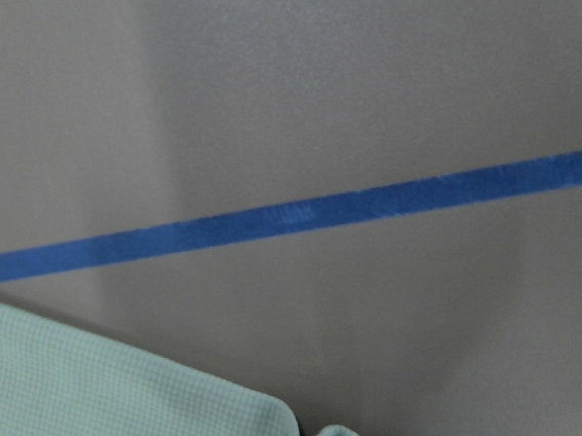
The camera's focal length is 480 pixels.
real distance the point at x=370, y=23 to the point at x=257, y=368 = 12 centimeters
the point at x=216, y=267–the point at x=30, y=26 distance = 10 centimeters
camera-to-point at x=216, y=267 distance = 16 centimeters
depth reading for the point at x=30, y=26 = 16 centimeters
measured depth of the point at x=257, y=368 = 16 centimeters
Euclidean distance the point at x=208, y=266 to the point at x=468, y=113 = 10 centimeters
